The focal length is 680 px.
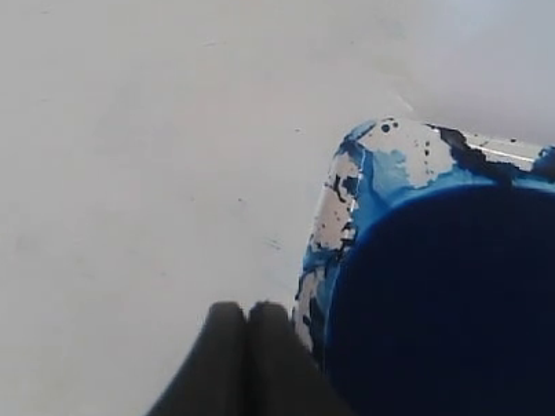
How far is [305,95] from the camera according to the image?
0.38m

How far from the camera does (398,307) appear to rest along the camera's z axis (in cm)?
30.1

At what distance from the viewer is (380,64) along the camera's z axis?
40.0 centimetres

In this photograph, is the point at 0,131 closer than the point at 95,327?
No

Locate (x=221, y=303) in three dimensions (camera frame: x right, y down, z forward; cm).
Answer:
(-2.4, 4.0, 28.9)

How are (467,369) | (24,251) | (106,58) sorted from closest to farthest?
(467,369), (24,251), (106,58)

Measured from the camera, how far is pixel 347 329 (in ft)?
0.96

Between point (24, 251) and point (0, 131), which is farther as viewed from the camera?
point (0, 131)

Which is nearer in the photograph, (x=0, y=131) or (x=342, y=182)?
(x=342, y=182)

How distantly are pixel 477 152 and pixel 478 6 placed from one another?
140 millimetres

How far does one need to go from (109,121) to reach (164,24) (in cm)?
8.6

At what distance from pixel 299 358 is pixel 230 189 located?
251 millimetres

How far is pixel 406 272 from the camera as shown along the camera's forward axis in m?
0.31

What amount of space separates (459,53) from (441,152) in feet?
0.32

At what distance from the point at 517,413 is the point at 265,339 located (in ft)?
0.68

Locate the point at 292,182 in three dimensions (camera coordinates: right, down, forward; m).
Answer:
(0.008, -0.013, 0.348)

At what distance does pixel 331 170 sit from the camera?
32.0 centimetres

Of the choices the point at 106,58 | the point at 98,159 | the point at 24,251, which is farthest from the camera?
the point at 106,58

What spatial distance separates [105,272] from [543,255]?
20.0 centimetres

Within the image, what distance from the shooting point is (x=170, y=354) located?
11.54 inches

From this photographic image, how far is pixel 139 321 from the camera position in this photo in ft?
0.98

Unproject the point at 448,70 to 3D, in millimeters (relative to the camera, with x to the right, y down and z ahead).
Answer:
(99, -80, 398)

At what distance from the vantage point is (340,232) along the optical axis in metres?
0.31
